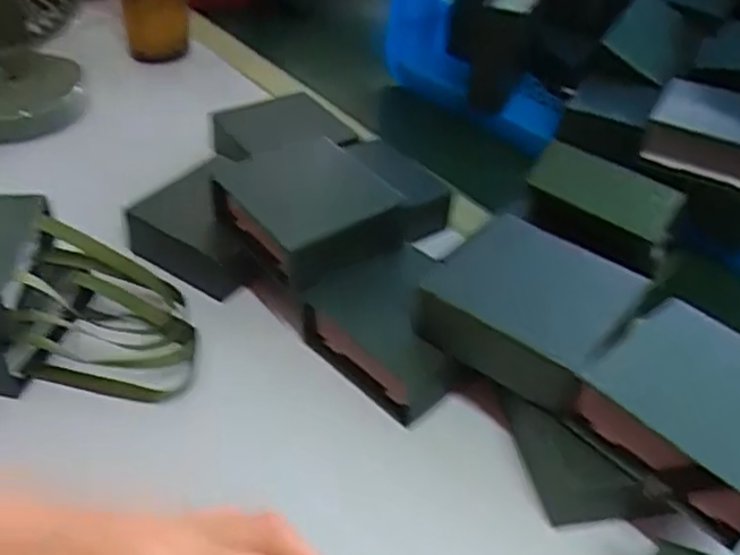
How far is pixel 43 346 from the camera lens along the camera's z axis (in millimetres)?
386

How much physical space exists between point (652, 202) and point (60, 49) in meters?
0.480

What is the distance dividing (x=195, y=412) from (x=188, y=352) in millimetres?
50

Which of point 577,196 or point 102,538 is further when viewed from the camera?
point 577,196

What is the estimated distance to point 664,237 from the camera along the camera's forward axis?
51.5 centimetres

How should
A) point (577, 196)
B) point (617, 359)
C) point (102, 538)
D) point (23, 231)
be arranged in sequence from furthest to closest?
point (577, 196)
point (23, 231)
point (617, 359)
point (102, 538)

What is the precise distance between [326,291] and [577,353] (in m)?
0.149

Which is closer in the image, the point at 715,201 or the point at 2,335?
the point at 2,335

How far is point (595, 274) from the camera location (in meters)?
0.390

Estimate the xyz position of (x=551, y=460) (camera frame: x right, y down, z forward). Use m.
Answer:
(0.093, 0.094, 0.374)

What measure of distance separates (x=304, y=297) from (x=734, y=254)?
319 mm

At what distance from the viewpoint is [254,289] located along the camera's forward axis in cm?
45.6

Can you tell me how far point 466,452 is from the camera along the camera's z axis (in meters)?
0.396

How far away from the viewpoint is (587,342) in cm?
36.4

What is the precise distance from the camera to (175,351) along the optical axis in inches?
16.09

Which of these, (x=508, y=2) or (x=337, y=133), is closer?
(x=337, y=133)

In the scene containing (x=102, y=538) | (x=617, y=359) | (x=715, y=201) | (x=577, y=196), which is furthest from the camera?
(x=715, y=201)

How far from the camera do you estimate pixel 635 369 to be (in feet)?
1.157

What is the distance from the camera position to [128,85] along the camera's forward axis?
0.635 m

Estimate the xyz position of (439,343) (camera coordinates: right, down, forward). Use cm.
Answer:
(3.8, 3.7, 40.4)

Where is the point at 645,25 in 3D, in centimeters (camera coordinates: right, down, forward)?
(25.1, -23.0, 66.8)

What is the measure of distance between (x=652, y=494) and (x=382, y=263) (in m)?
0.190

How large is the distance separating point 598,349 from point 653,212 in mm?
140
